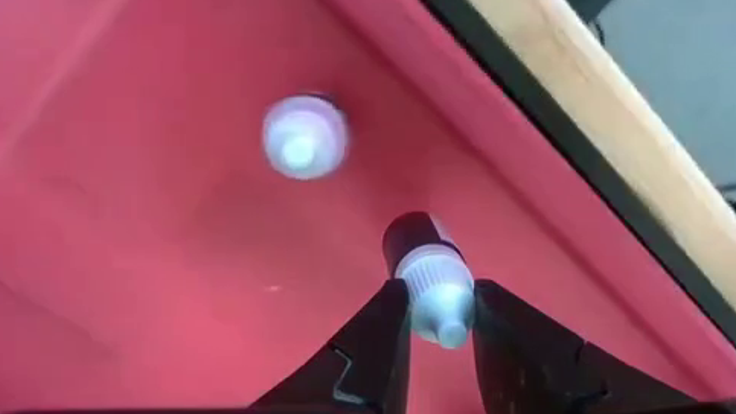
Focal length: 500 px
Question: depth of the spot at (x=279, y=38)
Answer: 5.4 inches

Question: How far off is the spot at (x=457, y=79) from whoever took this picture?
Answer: 5.2 inches

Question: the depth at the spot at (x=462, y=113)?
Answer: 5.4 inches

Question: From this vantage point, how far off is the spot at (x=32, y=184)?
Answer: 5.8 inches

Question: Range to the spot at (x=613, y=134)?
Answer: 5.6 inches

